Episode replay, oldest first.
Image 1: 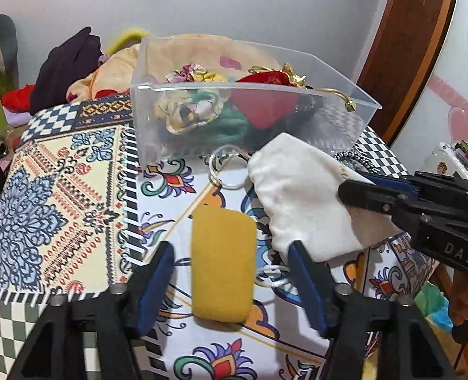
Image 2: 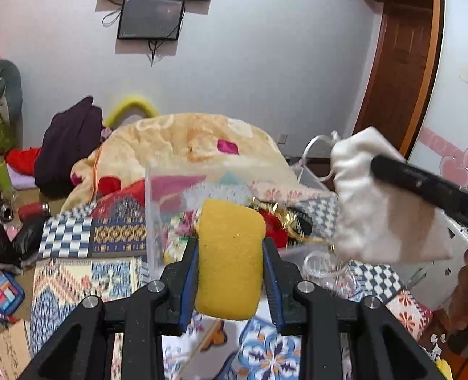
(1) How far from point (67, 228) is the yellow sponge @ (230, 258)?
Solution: 283 mm
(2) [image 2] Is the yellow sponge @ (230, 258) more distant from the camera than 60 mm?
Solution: yes
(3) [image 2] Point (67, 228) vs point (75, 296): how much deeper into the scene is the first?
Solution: 71 mm
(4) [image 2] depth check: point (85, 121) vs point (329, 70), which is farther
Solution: point (329, 70)
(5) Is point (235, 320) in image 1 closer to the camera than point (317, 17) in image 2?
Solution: yes
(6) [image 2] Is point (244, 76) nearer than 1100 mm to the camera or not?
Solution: no
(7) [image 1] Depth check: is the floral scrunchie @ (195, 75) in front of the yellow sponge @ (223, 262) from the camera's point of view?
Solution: no
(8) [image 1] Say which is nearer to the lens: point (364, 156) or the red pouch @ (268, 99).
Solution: the red pouch @ (268, 99)
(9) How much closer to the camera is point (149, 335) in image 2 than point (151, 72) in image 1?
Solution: 197 mm
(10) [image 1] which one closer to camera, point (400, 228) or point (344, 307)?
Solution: point (344, 307)
